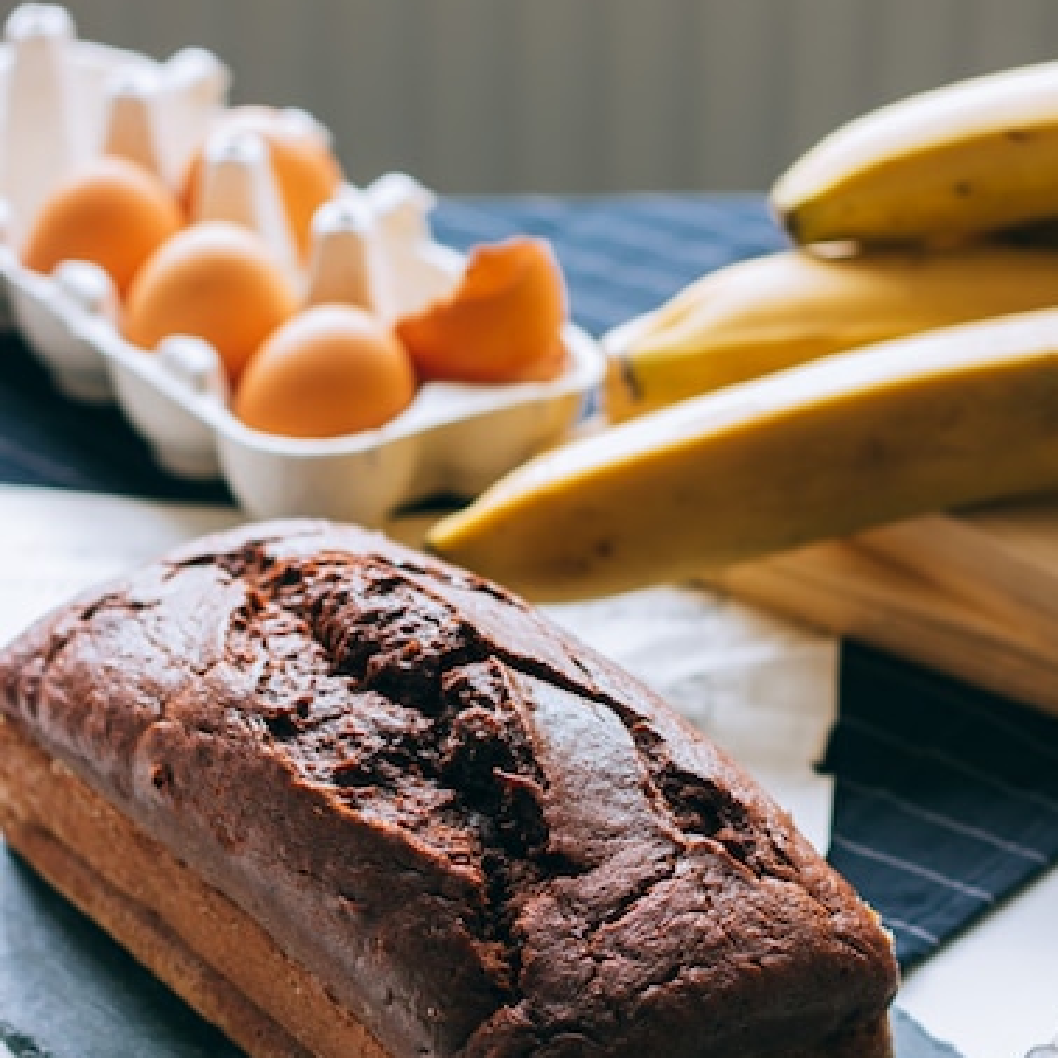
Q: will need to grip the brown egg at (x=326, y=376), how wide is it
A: about 4.5 cm
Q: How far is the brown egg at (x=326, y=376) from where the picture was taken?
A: about 90.3 cm
